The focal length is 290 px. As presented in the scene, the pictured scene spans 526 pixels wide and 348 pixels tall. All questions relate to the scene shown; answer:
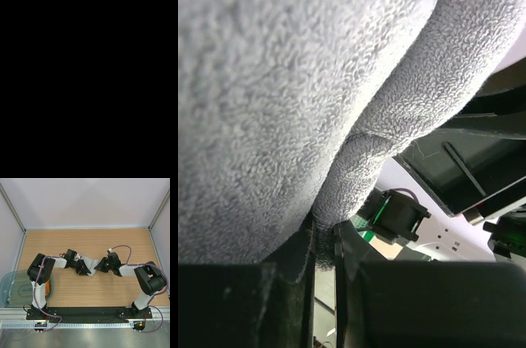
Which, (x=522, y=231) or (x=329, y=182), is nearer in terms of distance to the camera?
(x=329, y=182)

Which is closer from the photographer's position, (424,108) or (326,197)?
(424,108)

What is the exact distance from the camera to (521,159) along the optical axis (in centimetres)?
17.0

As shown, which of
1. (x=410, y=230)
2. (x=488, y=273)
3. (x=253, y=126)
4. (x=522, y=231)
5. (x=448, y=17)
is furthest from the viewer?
(x=410, y=230)

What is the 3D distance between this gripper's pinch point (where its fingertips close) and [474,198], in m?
0.092

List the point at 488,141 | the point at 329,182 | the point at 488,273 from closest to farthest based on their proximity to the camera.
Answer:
the point at 488,273
the point at 329,182
the point at 488,141

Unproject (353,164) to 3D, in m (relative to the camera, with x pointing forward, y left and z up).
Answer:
(0.117, 0.000, 0.004)

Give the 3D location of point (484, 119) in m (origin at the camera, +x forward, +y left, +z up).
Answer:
(0.151, -0.068, 0.028)

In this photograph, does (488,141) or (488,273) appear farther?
(488,141)

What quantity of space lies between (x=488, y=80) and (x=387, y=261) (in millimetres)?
174

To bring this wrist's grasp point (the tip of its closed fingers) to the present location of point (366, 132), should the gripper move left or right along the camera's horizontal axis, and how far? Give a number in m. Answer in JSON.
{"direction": "right", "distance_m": 0.019}

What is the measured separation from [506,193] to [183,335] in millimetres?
190

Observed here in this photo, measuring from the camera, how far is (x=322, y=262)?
114mm

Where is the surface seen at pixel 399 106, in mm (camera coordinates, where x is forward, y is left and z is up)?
(102, -17, 24)

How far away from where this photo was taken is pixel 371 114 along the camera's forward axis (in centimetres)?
10.6

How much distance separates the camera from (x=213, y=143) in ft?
0.179

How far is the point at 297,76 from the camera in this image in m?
0.061

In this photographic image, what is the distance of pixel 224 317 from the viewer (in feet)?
0.095

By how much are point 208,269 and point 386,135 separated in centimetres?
8.8

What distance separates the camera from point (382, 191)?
54.7cm

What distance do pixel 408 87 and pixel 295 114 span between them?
0.046 m

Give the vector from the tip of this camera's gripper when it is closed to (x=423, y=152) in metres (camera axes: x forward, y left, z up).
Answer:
(0.008, -0.051, 0.031)

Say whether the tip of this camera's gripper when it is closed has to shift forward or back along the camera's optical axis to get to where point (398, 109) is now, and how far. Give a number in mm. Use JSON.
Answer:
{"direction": "back", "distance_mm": 46}

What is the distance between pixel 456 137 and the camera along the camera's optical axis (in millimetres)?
156

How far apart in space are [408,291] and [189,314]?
0.078 feet

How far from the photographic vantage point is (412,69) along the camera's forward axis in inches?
3.69
